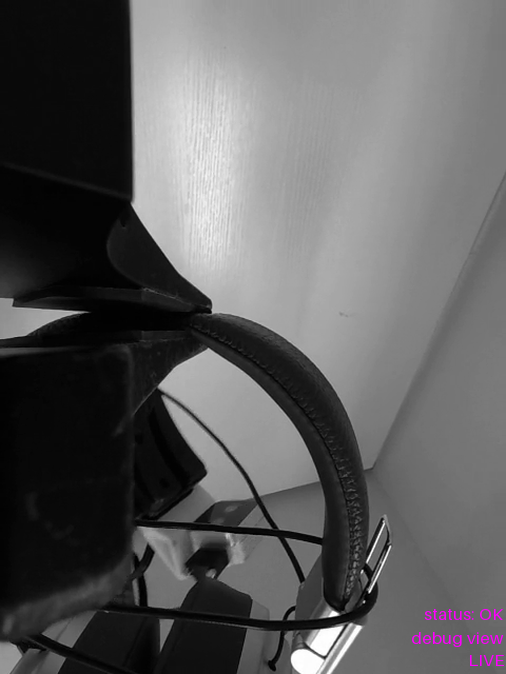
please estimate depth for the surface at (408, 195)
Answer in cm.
The depth is 50.5 centimetres.
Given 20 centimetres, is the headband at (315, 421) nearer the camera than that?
Yes.
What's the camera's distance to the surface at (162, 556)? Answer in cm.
Roughly 26.6 centimetres from the viewpoint.
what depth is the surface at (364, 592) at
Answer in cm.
About 12.4 centimetres from the camera.
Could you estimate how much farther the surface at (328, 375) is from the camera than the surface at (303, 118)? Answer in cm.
26.7 centimetres behind.
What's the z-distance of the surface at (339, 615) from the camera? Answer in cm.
12.3 centimetres from the camera.
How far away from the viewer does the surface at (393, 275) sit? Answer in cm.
I'd estimate 58.1 centimetres.
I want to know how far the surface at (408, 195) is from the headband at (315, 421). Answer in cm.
My estimate is 47.4 centimetres.
